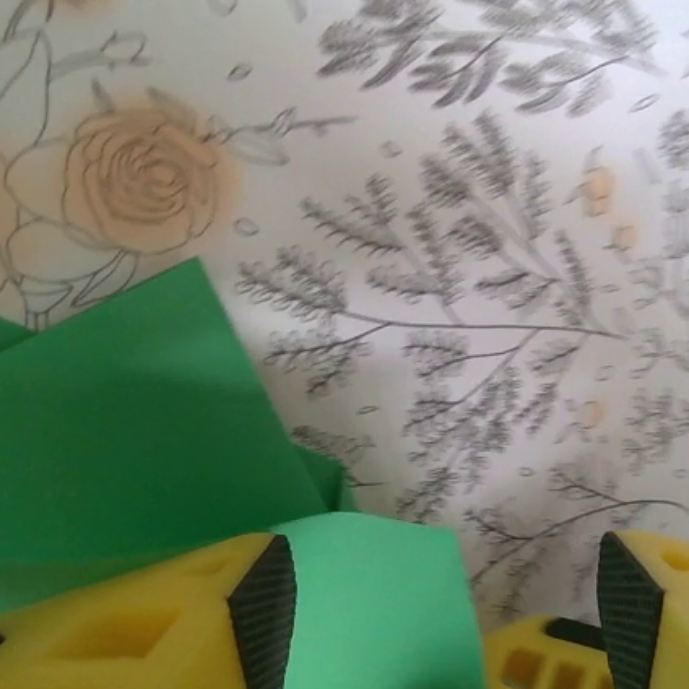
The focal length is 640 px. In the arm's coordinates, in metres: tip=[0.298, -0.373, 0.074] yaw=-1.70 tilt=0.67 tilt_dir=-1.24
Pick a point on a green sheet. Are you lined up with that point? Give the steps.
Green sheet: at (106, 444)
Spot straight below the gripper: (296, 451)
Error right in the picture: about -0.038 m
Error up in the picture: about 0.011 m
Picture right, in the arm's axes = (cos(yaw), sin(yaw)) = (cos(-1.70), sin(-1.70)) = (-0.129, -0.992)
Picture up, in the arm's axes = (-sin(yaw), cos(yaw)) = (0.992, -0.129)
Move = error right * picture right + error up * picture up = -0.038 * (-0.129, -0.992) + 0.011 * (0.992, -0.129) = (0.016, 0.036) m
Goal = tip + move = (0.298, -0.373) + (0.016, 0.036) = (0.314, -0.337) m
Length of the move = sqrt(0.016^2 + 0.036^2) = 0.039 m
Lined up (within 0.02 m)? 0.039 >= 0.02, so no
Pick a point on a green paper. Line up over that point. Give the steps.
Green paper: at (390, 671)
Spot straight below the gripper: (296, 451)
Error right in the picture: about 0.014 m
Error up in the picture: about -0.054 m
Picture right, in the arm's axes = (cos(yaw), sin(yaw)) = (cos(-1.70), sin(-1.70)) = (-0.129, -0.992)
Picture up, in the arm's axes = (-sin(yaw), cos(yaw)) = (0.992, -0.129)
Move = error right * picture right + error up * picture up = 0.014 * (-0.129, -0.992) + (-0.054) * (0.992, -0.129) = (-0.055, -0.007) m
Goal = tip + move = (0.298, -0.373) + (-0.055, -0.007) = (0.243, -0.380) m
Length of the move = sqrt((-0.055)^2 + (-0.007)^2) = 0.055 m
Lined up before moving (within 0.02 m)? 0.055 >= 0.02, so no
